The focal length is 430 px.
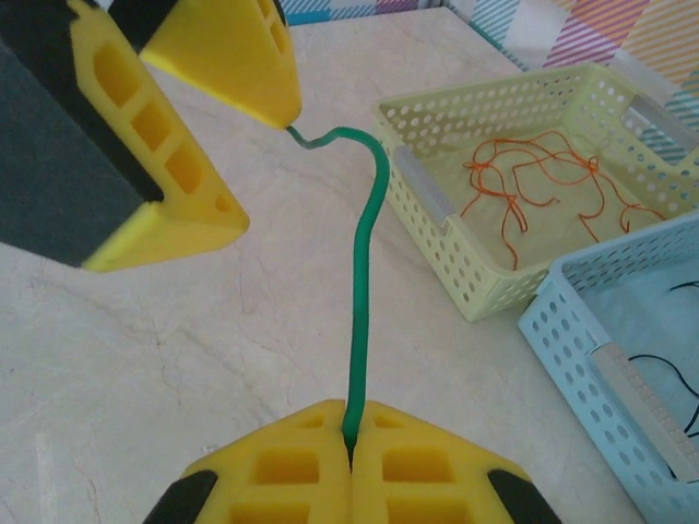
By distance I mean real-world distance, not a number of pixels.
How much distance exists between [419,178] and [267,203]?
0.513 ft

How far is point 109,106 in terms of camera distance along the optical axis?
8.0cm

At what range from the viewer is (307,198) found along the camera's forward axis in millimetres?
424

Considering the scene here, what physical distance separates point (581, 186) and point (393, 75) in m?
0.274

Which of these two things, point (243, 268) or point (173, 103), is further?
point (173, 103)

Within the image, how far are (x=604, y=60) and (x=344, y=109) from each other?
33.4cm

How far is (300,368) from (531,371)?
18.1 cm

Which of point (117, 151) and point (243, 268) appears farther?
point (243, 268)

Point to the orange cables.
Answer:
[519, 197]

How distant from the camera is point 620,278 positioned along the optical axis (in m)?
0.379

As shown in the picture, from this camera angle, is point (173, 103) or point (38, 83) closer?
point (38, 83)

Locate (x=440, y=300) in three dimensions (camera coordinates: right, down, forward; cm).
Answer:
(8.2, 3.2, 36.8)

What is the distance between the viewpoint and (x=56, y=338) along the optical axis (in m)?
0.316

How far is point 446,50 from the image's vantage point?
0.623 m

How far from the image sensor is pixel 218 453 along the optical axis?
69 millimetres

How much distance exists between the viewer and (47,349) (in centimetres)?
31.0

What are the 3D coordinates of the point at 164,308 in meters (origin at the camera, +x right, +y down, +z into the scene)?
(-0.143, 0.036, 0.339)

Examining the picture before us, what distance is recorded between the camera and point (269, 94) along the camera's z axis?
168 millimetres
